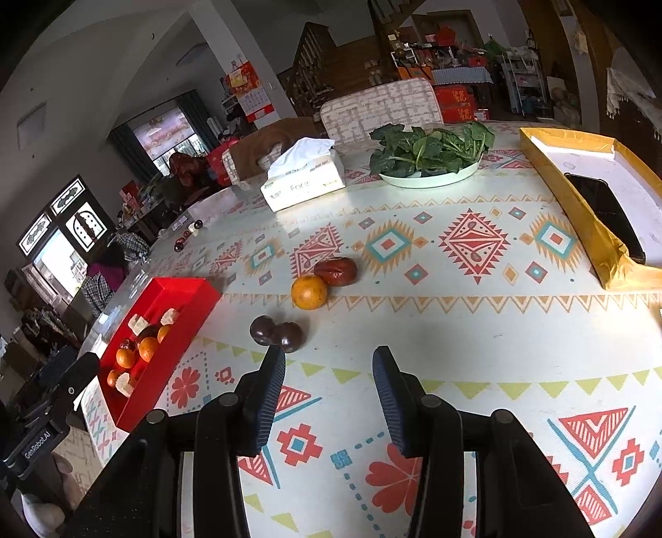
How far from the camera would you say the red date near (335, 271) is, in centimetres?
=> 23 cm
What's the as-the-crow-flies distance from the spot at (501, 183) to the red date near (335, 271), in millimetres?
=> 253 mm
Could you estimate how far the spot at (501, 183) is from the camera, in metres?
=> 0.26 m
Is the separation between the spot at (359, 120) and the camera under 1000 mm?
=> Yes
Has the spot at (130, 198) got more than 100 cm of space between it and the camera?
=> Yes
